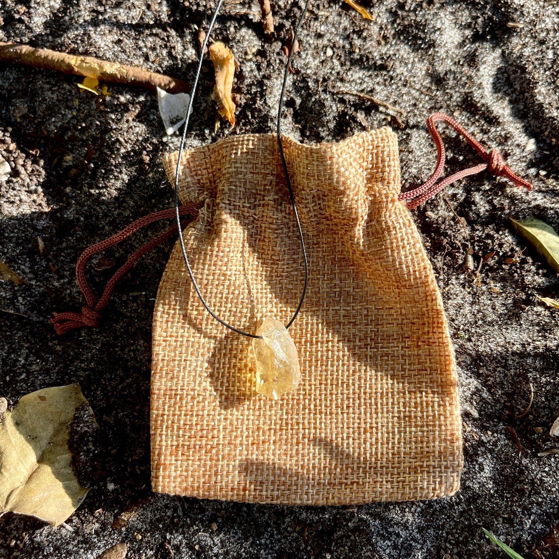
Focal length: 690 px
How much is the distance from the dried yellow leaf at <223, 79> to the burlap drawstring pouch at <334, 334>? Tell me briefly. -> My estimate is 85 mm.
Which is at less depth: the raw citrine crystal pendant or the small broken stick at <372, 100>? Tell me briefly. -> The raw citrine crystal pendant is closer.
need distance the small broken stick at <372, 100> to point <34, 425>
Tell me briefly. -> Roughly 145 mm.
how far between the red drawstring cord at <98, 306> and the raw citrine crystal pendant at <276, 360>
Tell me briefly. -> About 61 mm apart.
Estimate the distance from the camera to the red drawstring cord at <98, 306>. Answer in a sentence. -> The camera is 213 mm from the red drawstring cord at <98, 306>.
Calculate the distance from point <262, 317> to point <118, 141>. Tell me briefly. -> 71 mm or so.
